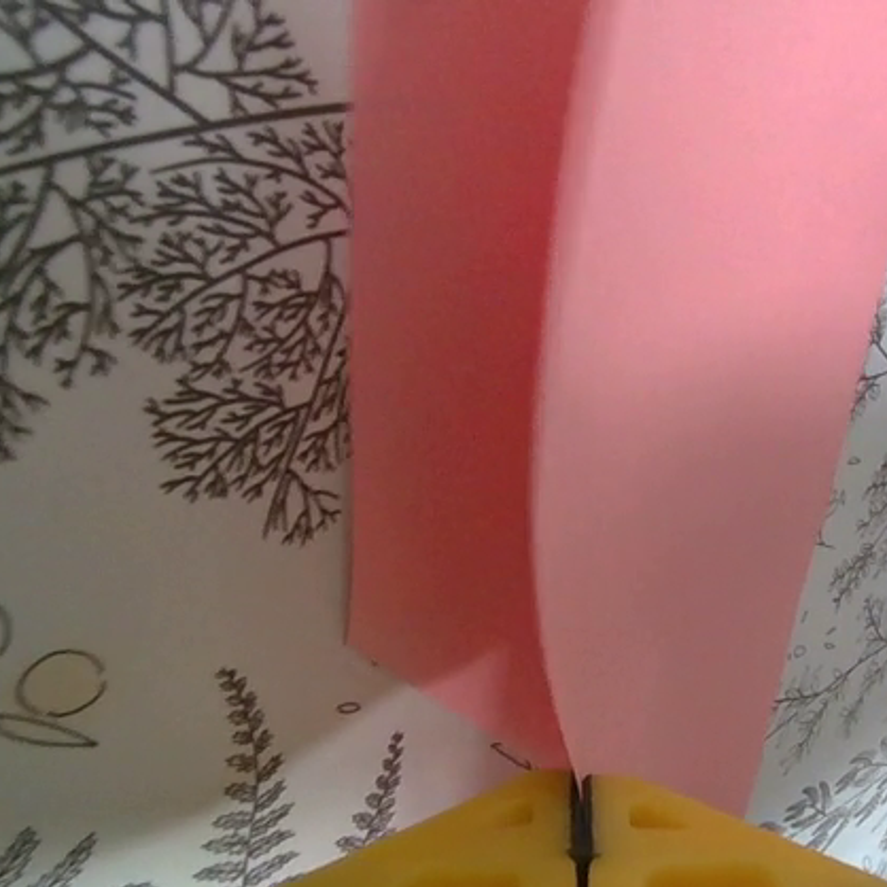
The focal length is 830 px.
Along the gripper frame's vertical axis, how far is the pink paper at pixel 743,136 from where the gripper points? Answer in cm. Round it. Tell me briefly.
It's 7 cm up in the gripper's frame.
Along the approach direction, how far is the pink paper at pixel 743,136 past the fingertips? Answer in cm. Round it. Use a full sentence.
Along the tool axis, the pink paper at pixel 743,136 sits beyond the tool tip by 6 cm.
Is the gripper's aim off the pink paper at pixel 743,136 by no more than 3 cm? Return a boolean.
False
